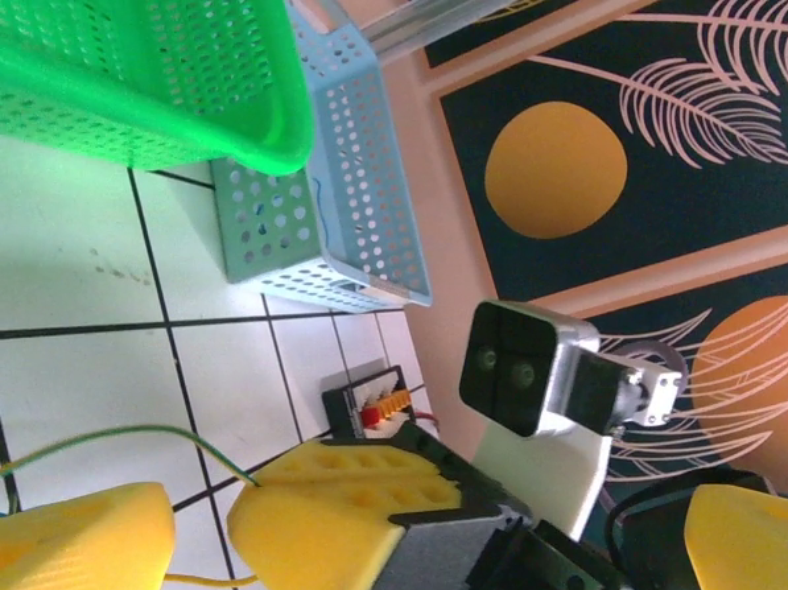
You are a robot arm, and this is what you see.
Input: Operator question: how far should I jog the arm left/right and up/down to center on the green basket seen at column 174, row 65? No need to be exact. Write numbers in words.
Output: six inches left and three inches up
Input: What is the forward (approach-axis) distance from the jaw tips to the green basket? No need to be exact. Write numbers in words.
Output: twelve inches
